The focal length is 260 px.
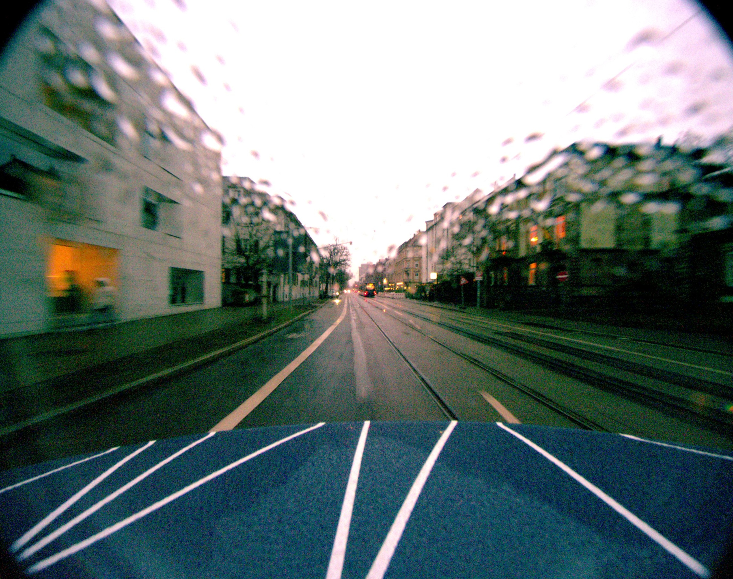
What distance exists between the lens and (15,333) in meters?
7.43

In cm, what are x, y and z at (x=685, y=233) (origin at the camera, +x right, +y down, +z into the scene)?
(1784, -333, 1448)

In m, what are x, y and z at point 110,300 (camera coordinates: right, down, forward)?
(-8.82, 0.29, 8.80)

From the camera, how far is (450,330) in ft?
35.5

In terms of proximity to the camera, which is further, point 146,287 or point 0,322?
point 146,287

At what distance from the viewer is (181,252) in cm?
1459

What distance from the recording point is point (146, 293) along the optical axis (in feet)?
39.8

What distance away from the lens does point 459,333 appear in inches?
387

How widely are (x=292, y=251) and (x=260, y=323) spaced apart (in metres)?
8.17

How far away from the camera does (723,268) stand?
13023 mm

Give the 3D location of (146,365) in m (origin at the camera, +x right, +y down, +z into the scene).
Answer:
(-4.91, 1.62, 5.69)

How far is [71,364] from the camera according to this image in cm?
568

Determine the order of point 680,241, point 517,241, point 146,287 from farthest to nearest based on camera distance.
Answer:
point 517,241 > point 680,241 > point 146,287

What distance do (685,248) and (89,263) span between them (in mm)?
29578

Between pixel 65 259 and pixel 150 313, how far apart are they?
3.55 metres

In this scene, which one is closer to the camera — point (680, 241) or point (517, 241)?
point (680, 241)

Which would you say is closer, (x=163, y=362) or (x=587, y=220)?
(x=163, y=362)

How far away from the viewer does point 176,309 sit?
14.1 m

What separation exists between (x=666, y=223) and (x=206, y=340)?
33.6m

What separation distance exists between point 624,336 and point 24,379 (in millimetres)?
17244

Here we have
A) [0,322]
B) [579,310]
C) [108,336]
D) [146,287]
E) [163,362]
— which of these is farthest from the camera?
[579,310]

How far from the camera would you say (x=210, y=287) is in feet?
57.7

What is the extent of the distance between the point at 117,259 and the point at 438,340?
13.2m
